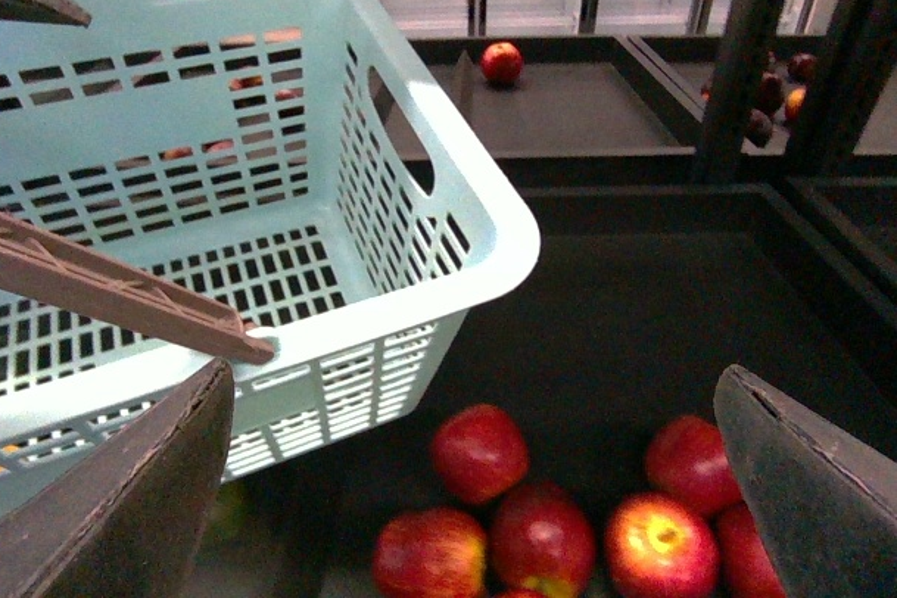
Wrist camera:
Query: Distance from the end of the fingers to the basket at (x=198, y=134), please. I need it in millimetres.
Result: 384 mm.
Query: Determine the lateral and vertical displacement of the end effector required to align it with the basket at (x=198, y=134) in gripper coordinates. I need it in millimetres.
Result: 175 mm left, 69 mm down.
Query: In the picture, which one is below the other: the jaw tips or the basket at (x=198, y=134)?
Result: The jaw tips.
